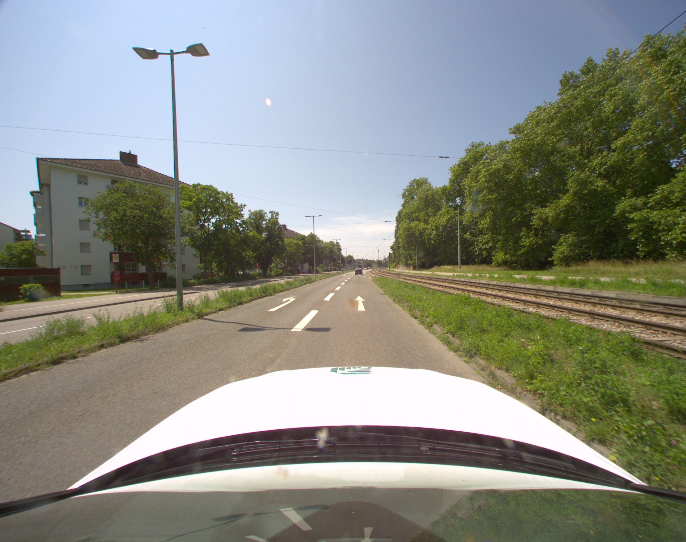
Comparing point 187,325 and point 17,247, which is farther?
point 17,247

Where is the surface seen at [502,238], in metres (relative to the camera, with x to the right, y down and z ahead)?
(24.37, -4.77, 40.56)

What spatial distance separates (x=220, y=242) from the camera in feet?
113

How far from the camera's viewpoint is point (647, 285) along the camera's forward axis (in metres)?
9.98

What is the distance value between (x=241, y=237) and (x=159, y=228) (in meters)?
14.6

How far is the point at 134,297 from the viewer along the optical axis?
17.2m

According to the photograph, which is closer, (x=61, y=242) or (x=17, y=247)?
(x=61, y=242)

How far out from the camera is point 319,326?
693 cm

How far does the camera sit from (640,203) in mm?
22846

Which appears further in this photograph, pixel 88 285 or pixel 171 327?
pixel 88 285

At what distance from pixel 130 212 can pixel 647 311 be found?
3243 centimetres

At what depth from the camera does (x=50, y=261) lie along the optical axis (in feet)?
112

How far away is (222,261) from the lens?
119 feet

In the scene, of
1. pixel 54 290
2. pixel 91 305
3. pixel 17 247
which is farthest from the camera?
pixel 17 247

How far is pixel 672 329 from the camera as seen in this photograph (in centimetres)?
525

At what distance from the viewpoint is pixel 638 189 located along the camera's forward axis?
24683mm

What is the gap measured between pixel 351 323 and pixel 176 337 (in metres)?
4.27

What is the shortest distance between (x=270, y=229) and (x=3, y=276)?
119ft

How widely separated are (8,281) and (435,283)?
30.1m

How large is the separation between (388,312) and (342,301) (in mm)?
3483

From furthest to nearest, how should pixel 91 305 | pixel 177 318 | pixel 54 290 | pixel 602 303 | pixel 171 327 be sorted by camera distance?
pixel 54 290
pixel 91 305
pixel 602 303
pixel 177 318
pixel 171 327

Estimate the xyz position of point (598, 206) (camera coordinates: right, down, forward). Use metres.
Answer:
(24.88, -6.15, 25.47)

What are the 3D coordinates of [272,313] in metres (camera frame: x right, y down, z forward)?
(-2.60, 1.52, 8.91)
